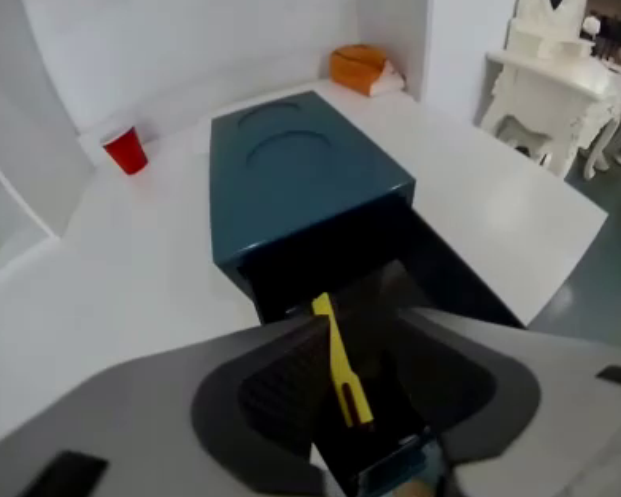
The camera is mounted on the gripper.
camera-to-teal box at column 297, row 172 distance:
18.7 centimeters.
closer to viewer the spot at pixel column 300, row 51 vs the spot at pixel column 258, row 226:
The spot at pixel column 258, row 226.
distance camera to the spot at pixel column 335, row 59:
37.3 centimeters.
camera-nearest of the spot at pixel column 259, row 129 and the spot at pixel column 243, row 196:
The spot at pixel column 243, row 196.
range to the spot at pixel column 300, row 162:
19.3 centimeters.
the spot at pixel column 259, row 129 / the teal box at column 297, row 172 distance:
9.2 centimeters.
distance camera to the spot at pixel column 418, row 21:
25.2 centimeters.
